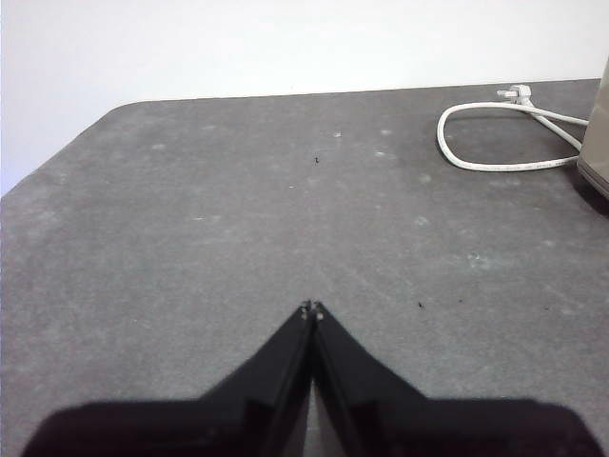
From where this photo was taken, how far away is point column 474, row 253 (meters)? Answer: 0.348m
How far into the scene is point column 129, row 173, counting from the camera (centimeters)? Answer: 51.0cm
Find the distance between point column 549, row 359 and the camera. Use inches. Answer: 10.2in
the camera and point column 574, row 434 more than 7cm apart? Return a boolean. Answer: false
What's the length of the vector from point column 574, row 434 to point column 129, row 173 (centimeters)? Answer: 52.8cm
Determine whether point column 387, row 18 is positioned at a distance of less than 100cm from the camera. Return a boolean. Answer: true
